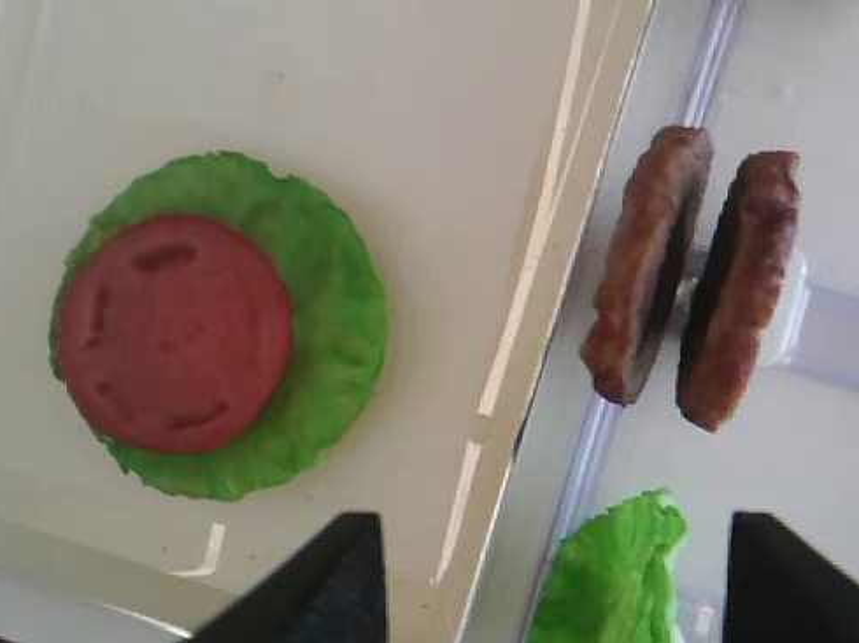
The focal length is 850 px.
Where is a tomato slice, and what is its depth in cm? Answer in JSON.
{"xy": [176, 314], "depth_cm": 30.3}
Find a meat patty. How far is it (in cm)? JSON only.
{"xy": [663, 193], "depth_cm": 23.7}
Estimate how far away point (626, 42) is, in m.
0.322
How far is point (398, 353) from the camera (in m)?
0.329
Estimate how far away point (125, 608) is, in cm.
31.9
